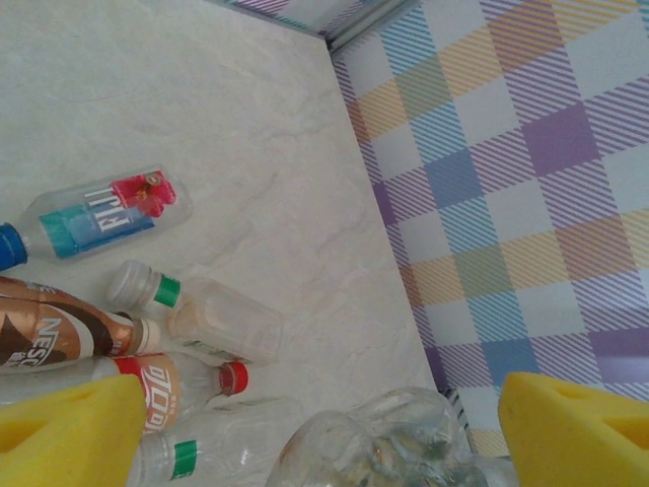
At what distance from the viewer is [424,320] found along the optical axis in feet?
2.645

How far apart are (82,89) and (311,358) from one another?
39.1cm

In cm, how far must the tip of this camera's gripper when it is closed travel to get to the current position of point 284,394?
40.2

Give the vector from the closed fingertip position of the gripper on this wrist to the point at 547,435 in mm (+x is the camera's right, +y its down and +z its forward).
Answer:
(43, 1, -17)

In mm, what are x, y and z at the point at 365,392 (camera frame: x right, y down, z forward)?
(68, 215, 579)

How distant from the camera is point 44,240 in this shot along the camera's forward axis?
0.939 ft

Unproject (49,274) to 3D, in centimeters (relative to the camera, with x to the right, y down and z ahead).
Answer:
(-21.8, 2.4, 31.8)

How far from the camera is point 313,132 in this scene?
2.093ft

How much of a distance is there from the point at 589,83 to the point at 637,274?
290 mm

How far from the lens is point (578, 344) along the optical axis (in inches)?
25.54

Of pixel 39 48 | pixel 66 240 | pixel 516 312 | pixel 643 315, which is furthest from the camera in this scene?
pixel 516 312

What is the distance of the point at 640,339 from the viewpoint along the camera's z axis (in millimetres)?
599

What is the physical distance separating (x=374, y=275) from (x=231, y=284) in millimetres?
292

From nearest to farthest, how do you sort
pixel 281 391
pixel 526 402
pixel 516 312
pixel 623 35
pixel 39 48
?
pixel 526 402
pixel 39 48
pixel 281 391
pixel 623 35
pixel 516 312

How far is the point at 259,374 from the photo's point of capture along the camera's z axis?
1.464ft

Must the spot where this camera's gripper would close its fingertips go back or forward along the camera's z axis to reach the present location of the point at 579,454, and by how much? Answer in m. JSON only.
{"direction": "back", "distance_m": 0.026}

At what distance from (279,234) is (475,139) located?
397mm

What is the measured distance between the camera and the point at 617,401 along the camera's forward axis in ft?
0.243

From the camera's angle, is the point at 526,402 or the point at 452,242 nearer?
the point at 526,402

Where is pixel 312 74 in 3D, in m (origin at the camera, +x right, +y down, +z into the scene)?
(-0.010, -0.291, 0.678)

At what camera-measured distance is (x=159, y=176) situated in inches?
13.86

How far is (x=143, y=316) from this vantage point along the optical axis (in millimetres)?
337

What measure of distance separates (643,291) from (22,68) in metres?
0.808

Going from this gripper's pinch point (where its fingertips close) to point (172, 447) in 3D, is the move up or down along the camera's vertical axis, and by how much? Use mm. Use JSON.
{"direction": "down", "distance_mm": 128}

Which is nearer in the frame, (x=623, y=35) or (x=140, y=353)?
(x=140, y=353)

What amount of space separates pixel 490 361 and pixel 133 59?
73.9 cm

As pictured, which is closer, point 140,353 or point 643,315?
point 140,353
